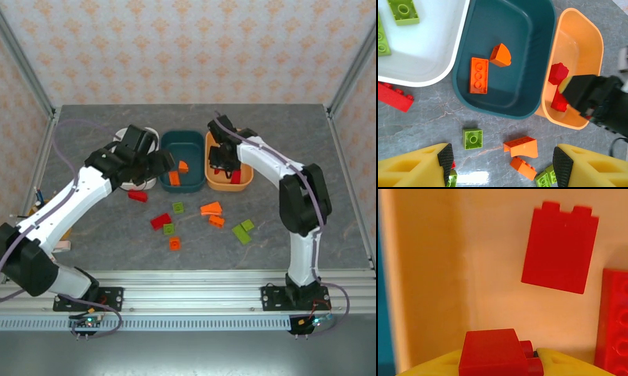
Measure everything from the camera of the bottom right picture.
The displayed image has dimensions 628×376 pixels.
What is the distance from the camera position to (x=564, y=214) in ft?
0.383

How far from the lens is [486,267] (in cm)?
16.0

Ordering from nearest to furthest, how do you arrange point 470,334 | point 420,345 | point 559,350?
point 470,334, point 420,345, point 559,350

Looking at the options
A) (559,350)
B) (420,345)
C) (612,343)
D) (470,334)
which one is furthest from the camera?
(559,350)

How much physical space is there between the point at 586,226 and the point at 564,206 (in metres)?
0.038

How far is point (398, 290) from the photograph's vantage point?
0.101 metres

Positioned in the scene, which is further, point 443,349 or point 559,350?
point 559,350

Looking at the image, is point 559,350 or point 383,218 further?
point 559,350

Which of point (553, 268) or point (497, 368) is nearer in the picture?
point (497, 368)

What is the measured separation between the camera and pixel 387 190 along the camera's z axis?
96 mm

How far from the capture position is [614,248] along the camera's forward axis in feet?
0.480

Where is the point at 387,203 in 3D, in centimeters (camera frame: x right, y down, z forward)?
(-4.6, -3.2, 9.7)

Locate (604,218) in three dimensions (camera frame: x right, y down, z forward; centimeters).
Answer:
(6.1, -3.9, 14.5)

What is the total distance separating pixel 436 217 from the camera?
5.15 inches

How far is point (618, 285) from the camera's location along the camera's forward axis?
0.432 feet

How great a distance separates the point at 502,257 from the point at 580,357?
82 millimetres

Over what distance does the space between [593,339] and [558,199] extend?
9.1 cm

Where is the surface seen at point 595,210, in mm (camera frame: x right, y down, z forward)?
(56, -44, 145)

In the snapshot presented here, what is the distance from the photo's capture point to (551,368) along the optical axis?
0.246ft

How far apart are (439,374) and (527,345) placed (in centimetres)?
3.3

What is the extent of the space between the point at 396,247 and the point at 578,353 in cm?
12.5

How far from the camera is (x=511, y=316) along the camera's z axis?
0.163 metres

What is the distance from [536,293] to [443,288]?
0.059 m
